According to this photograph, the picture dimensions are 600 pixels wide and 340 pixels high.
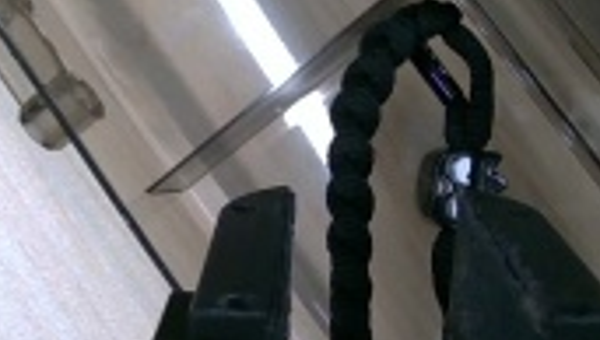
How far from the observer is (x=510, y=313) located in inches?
3.08

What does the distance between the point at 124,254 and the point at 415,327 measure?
0.066m

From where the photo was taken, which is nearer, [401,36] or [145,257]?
[401,36]

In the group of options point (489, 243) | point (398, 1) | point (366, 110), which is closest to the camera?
point (489, 243)

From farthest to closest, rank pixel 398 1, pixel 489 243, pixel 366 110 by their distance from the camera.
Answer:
pixel 398 1, pixel 366 110, pixel 489 243

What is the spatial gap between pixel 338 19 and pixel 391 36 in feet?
0.200

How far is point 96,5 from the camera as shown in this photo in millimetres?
176

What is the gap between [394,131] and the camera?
168 mm

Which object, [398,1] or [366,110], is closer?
[366,110]

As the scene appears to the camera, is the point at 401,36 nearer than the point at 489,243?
No

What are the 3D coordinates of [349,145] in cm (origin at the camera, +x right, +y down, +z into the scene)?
(0.7, -0.3, 10.6)

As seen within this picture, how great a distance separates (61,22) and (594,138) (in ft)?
0.401

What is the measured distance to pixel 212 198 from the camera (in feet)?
0.553

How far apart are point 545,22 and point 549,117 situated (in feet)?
0.069

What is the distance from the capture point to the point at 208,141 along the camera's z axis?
17.0cm

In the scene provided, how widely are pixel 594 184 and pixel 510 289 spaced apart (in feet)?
0.315

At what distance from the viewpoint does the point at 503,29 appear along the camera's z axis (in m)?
0.169

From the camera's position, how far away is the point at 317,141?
16.8cm

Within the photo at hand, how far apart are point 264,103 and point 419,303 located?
0.055 m

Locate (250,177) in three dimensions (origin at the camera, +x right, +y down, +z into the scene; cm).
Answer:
(-1.1, 0.2, 16.9)

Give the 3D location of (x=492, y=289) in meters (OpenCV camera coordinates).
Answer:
(0.021, 0.013, 0.084)

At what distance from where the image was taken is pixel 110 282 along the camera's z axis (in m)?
0.168

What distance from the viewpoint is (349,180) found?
0.104 metres
